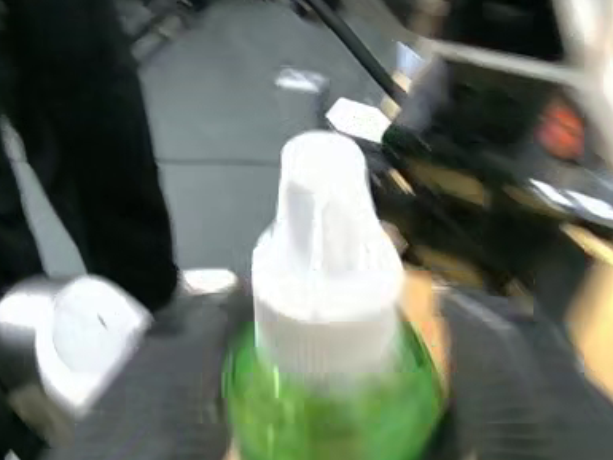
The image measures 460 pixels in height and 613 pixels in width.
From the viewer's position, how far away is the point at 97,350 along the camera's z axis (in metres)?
0.35

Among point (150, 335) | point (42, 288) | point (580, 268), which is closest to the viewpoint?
point (150, 335)

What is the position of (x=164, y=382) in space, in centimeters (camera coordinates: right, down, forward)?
(-1.7, 1.8, 7.2)

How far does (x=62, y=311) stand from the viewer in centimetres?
34.1

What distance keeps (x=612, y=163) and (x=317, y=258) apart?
0.10 metres

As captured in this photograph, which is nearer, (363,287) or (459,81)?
(363,287)

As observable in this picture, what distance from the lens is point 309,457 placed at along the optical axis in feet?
0.31

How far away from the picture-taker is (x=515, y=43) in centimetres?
13.2

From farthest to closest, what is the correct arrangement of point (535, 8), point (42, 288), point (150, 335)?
point (42, 288) → point (535, 8) → point (150, 335)

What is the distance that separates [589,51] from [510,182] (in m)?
0.04

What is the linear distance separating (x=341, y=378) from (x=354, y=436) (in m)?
0.01

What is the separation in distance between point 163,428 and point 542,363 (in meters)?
0.04

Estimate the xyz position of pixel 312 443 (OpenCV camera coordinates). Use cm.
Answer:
(0.1, 3.3, 9.4)

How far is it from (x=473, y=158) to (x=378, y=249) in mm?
80

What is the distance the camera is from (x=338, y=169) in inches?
3.13

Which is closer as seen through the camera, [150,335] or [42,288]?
[150,335]

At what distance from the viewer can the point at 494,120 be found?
148mm

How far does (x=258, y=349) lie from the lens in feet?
0.29

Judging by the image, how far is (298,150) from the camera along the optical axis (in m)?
0.08

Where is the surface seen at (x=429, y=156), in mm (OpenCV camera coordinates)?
(30, -18, 155)

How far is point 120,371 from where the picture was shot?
73mm

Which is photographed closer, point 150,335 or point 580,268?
point 150,335
